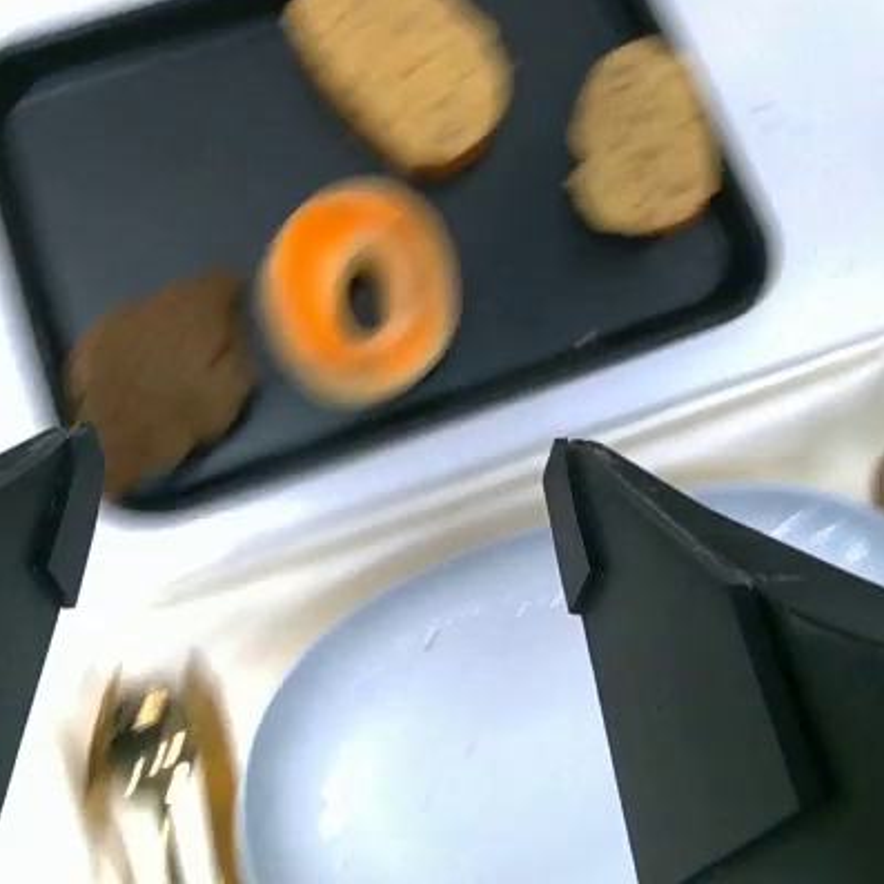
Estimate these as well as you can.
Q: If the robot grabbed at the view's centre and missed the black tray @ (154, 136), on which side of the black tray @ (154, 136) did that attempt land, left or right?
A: right
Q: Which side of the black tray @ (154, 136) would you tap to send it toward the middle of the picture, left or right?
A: left
